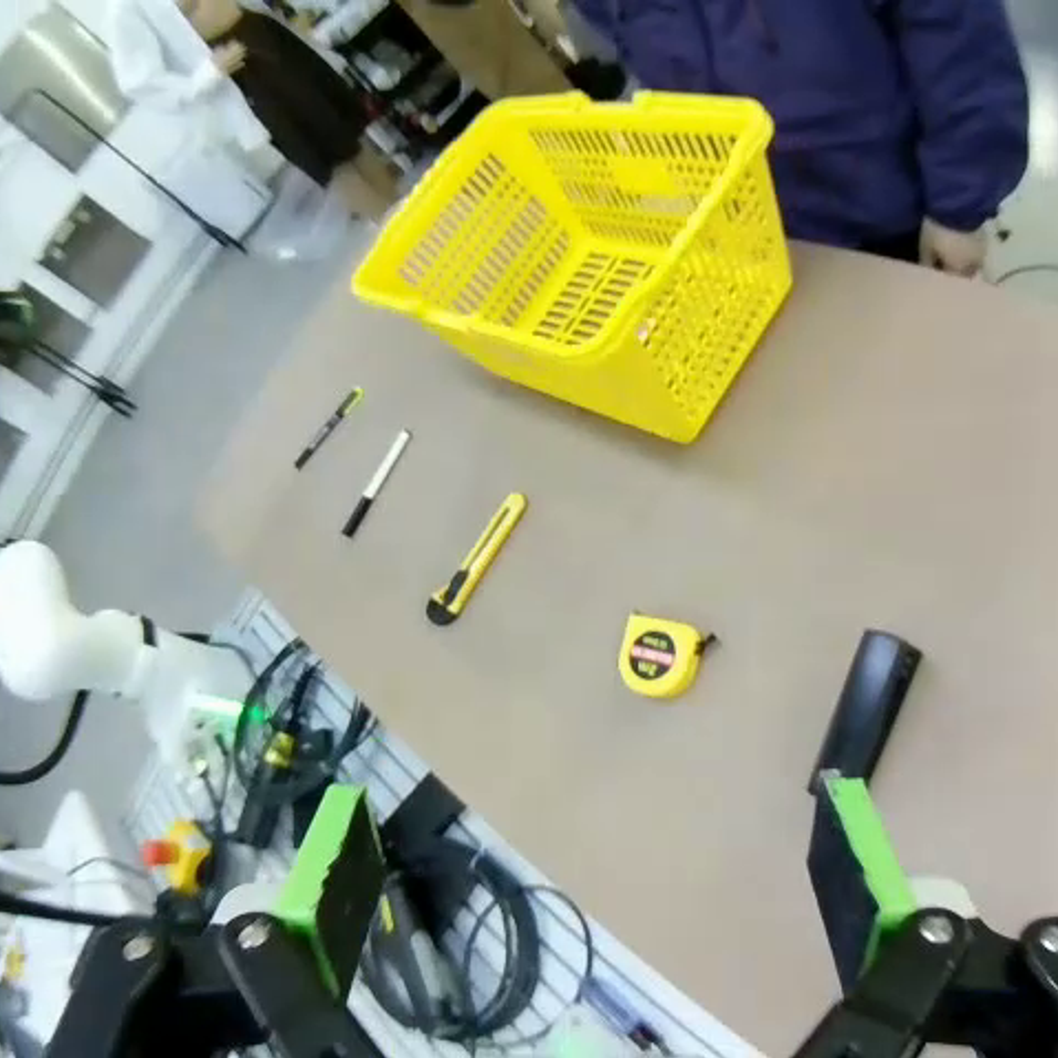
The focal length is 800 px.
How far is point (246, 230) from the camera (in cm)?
367.0
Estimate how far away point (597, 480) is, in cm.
72.0
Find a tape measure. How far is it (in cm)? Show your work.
Location: (661, 650)
Endpoints: (655, 697), (674, 622)
Apparent span = √((674 - 655)² + (697 - 622)²) = 77 px
Physical span ≈ 5.7 cm
Distance from the camera = focal length × physical span / apparent span = 800 × 5.7 / 77 = 59.2 cm
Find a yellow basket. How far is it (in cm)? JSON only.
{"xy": [593, 248], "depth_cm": 84.0}
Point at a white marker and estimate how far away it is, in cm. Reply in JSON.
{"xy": [396, 451], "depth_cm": 87.9}
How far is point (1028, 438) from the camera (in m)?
0.528
